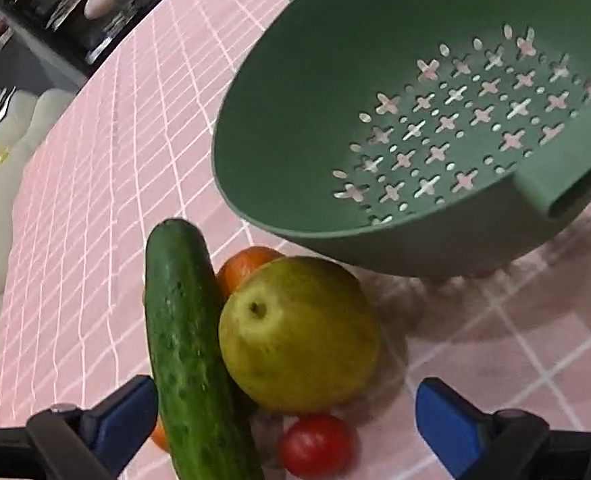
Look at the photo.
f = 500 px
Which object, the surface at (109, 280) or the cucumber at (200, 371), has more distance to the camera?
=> the surface at (109, 280)
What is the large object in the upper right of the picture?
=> A green colander
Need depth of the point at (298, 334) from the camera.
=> 0.182 m
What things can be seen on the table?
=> A colander, a cucumber, a round yellow-green fruit and small red and orange fruits
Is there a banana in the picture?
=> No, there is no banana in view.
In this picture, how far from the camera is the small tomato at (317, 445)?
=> 0.200 m
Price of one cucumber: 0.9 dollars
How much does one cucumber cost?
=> One cucumber costs 0.9 dollars.
